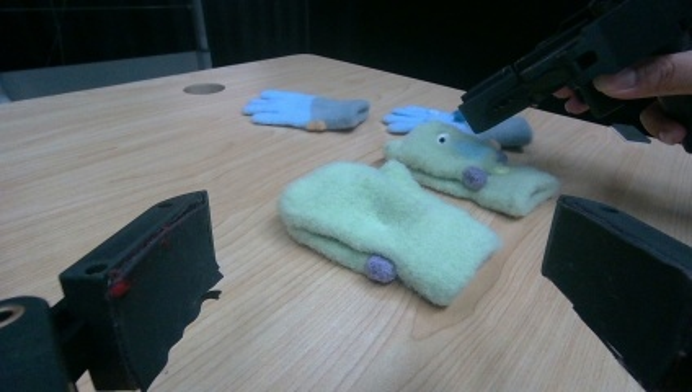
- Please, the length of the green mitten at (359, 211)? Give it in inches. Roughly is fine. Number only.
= 4
